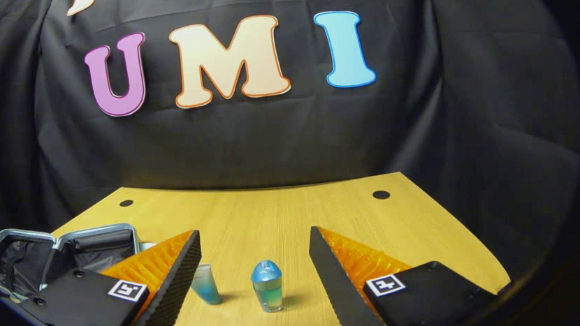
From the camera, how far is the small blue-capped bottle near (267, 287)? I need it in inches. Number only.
10.2
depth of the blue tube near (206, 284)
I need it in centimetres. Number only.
27.2
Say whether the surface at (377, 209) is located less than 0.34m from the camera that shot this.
no
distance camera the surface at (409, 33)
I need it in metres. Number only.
0.651
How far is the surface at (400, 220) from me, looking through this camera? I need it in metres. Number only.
0.531
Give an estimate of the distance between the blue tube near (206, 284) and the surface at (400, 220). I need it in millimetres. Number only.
484
